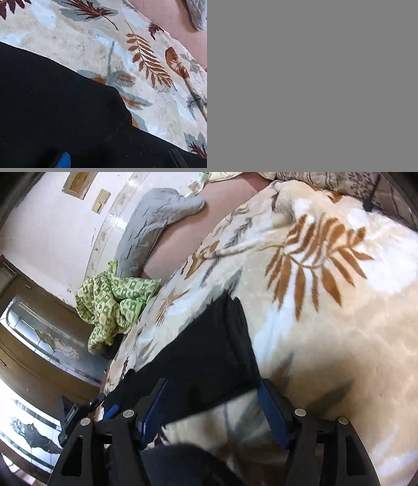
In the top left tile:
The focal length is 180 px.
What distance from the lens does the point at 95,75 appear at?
0.214 meters

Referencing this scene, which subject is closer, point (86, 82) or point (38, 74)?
point (38, 74)

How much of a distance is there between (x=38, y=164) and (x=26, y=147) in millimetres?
13

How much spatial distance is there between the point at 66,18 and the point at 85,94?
14.7 centimetres

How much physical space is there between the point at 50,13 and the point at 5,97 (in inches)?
6.56

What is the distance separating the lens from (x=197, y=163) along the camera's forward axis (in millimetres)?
235

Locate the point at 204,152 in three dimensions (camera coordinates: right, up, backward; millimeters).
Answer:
(208, -138, -316)

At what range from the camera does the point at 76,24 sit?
257mm

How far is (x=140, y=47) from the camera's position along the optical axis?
382 mm

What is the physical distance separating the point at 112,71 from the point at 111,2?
251 millimetres

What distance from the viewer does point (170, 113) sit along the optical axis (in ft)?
0.958

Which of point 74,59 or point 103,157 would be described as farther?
point 74,59

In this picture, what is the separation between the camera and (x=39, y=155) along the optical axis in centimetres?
10.6

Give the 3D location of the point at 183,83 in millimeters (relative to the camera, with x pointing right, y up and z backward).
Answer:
(210, 4, -446)

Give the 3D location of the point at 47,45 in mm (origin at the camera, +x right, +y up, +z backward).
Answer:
(-63, 44, -198)

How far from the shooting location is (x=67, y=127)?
0.129 meters

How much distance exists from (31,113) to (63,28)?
0.151 m

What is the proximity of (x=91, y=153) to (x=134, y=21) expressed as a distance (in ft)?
1.292

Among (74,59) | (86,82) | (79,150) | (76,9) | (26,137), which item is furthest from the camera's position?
(76,9)

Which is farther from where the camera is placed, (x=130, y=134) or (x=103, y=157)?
(x=130, y=134)

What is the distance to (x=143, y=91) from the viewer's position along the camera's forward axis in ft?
0.941

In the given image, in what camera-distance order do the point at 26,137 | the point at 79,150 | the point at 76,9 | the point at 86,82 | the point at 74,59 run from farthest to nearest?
the point at 76,9
the point at 74,59
the point at 86,82
the point at 79,150
the point at 26,137

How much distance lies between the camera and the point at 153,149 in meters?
0.178
